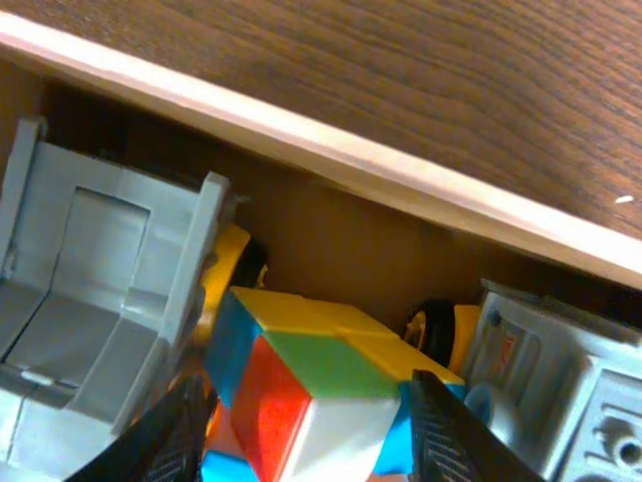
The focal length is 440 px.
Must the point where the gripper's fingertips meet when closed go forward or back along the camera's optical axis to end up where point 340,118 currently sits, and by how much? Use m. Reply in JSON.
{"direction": "forward", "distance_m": 0.059}

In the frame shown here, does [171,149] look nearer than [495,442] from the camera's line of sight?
No

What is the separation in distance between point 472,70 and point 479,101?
0.01 meters

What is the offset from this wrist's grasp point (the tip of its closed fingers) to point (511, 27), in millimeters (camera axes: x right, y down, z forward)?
(71, -108, 56)

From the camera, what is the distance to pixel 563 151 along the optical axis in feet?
0.51

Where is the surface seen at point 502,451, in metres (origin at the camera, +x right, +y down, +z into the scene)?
(0.026, 0.031, 0.064)

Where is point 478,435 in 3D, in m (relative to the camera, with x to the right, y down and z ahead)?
(0.024, 0.030, 0.068)

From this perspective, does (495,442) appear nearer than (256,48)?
Yes

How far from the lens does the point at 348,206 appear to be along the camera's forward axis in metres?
0.16

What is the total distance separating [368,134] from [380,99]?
13 millimetres

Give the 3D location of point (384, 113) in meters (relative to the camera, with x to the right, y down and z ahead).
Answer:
(0.022, -0.045, 0.154)

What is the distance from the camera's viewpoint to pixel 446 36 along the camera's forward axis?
0.15m

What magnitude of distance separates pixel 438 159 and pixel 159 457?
0.419ft

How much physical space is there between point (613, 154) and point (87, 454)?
0.606 feet

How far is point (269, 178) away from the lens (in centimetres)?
15.8

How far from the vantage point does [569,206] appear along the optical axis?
15.8 centimetres

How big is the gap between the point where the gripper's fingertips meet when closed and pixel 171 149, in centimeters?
10.5

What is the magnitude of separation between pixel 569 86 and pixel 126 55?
15.6 centimetres

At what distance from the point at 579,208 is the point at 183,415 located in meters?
0.15

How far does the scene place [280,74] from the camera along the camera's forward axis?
152mm

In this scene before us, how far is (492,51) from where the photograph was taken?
0.15 m

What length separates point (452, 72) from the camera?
152 millimetres

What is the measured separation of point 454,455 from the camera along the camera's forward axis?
0.225 ft

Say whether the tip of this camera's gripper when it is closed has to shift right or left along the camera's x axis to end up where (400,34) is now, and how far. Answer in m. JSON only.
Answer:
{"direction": "right", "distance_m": 0.033}

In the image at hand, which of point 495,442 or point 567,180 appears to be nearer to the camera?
point 495,442
